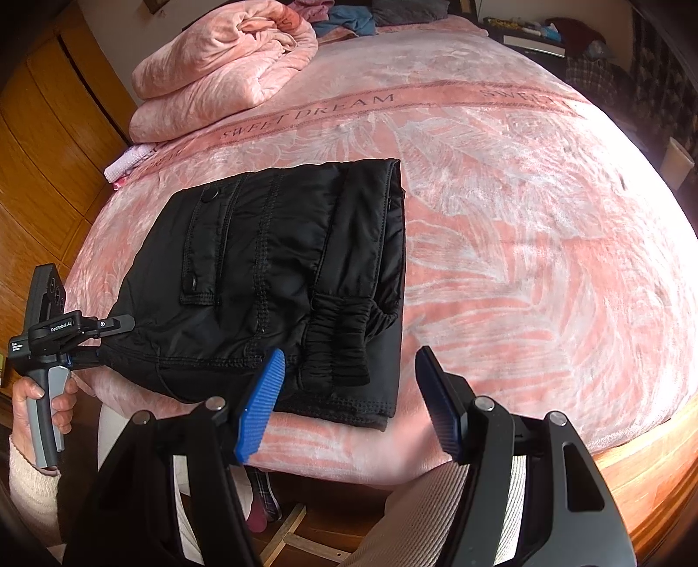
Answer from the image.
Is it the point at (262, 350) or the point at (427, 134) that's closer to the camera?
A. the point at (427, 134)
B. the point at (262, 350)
B.
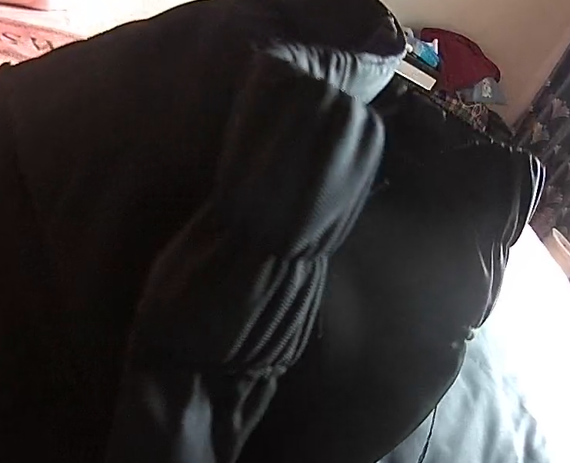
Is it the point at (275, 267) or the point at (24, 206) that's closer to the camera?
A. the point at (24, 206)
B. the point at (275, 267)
B.
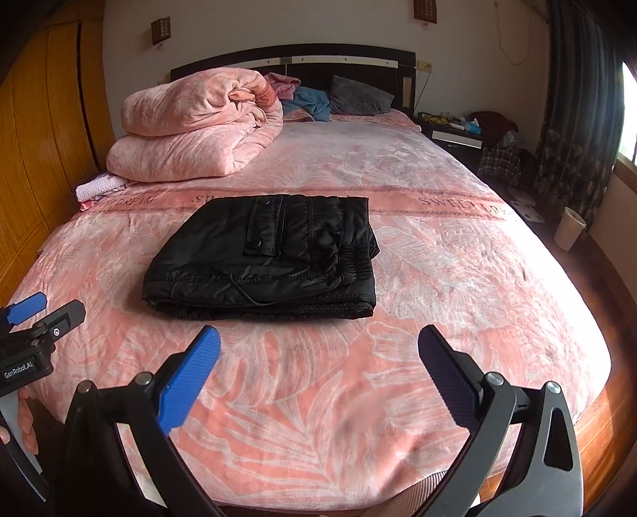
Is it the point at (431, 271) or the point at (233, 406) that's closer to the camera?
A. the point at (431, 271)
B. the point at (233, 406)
B.
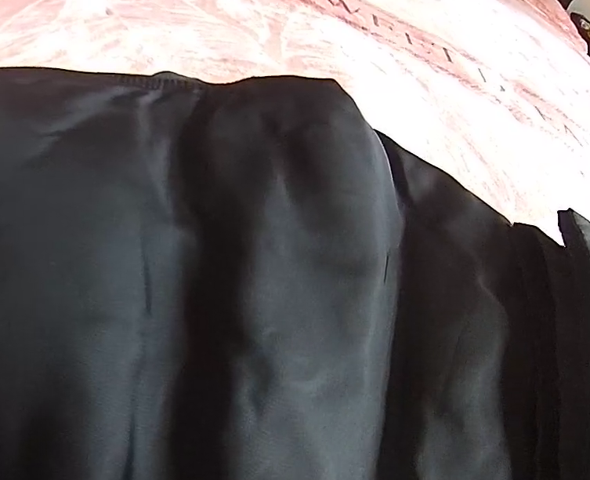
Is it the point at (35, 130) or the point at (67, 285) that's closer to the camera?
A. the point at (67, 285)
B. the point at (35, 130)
A.
